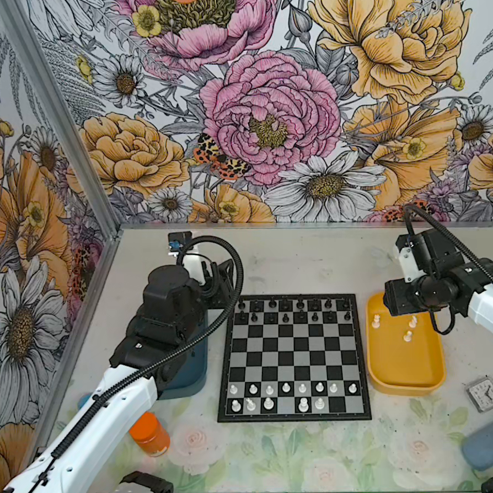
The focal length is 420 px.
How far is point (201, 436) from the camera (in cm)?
85.5
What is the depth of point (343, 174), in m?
1.142
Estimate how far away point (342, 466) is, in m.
0.821
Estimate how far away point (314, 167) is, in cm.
112.4
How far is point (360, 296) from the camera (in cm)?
105.8
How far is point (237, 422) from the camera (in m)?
0.873
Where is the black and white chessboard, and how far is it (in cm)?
(305, 361), 93.6 cm
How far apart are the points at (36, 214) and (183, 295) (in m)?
0.549
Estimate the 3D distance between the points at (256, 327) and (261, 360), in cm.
8.2
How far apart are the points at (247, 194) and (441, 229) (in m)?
0.710
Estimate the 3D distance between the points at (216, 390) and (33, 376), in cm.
39.4
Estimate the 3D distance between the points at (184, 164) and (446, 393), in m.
0.853
